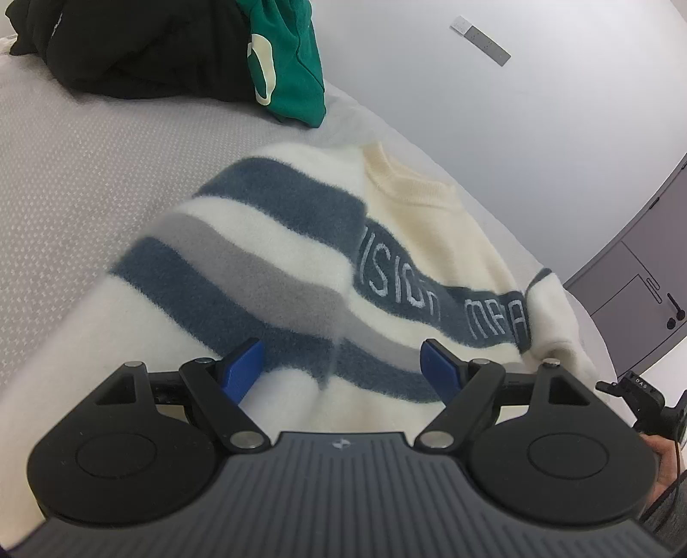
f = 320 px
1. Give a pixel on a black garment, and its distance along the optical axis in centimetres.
<142, 47>, 23.0 cm
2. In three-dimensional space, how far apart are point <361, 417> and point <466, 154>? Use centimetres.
About 180.5 cm, straight-line.
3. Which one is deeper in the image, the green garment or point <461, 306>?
The farther one is the green garment.
